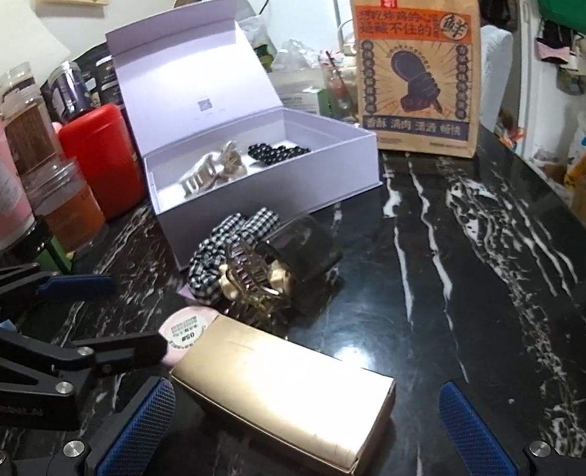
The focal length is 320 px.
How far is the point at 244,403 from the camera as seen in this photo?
12.3 cm

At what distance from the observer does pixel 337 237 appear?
27.0 centimetres

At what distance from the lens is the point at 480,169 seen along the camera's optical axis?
0.341 m

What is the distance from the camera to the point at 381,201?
30.6 centimetres

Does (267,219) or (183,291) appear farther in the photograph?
(267,219)

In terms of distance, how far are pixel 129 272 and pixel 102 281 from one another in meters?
0.095

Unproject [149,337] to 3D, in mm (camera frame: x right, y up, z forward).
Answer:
(-72, -47, 143)

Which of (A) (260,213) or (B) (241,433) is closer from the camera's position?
(B) (241,433)

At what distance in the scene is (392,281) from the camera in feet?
0.715

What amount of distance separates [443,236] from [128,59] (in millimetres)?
527

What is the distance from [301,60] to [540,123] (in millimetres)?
1827

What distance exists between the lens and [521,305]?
0.574ft

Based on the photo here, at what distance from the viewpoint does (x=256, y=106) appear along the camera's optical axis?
0.461 metres

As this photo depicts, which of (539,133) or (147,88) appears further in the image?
(539,133)

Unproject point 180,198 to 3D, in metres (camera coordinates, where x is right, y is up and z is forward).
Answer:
(-0.143, 0.053, 0.392)

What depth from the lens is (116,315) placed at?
0.242m

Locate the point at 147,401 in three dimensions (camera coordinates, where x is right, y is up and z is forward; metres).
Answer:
(-0.047, -0.050, 0.085)

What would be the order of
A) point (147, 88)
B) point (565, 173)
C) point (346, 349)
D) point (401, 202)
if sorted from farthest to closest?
point (565, 173), point (147, 88), point (401, 202), point (346, 349)

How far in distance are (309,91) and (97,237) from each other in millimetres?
387

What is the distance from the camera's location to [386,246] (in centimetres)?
25.0

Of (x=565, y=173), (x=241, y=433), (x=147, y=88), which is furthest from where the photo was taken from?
(x=565, y=173)

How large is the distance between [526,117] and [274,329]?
6.898 feet

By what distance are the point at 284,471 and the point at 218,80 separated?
500 millimetres
